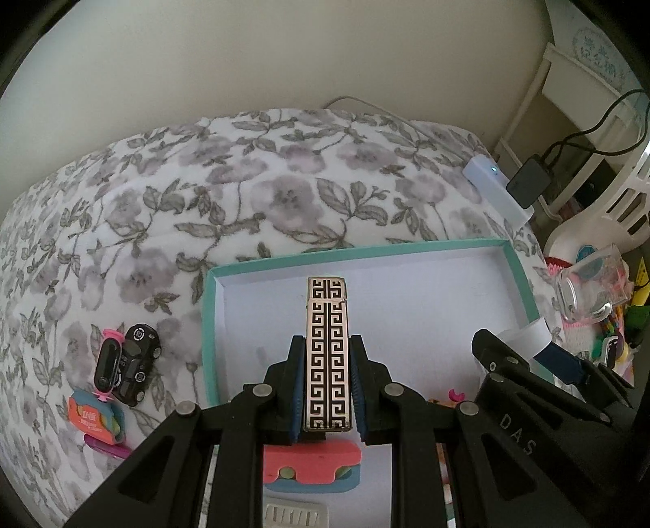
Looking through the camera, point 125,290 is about 7.5 inches away.
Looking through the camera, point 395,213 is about 9.7 inches away.
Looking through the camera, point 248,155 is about 10.6 inches away.
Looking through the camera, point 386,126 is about 12.7 inches away.
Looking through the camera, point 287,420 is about 2.7 inches away.
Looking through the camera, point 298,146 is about 11.1 inches away.
